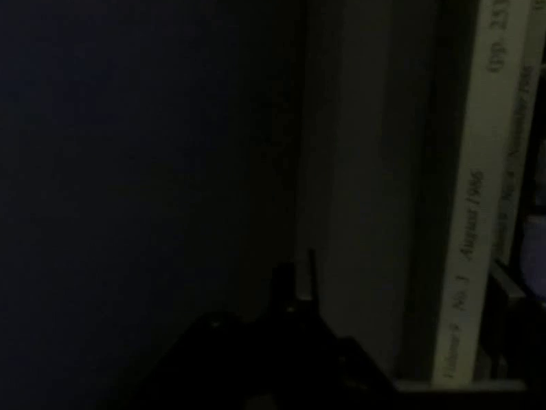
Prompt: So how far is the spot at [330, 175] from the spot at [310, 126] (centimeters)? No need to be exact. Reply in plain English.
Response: 4 centimeters or so.

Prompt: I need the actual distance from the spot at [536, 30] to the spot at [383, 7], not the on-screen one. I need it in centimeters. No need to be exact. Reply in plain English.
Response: Somewhere around 17 centimeters.

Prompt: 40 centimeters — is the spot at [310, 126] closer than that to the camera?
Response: Yes.

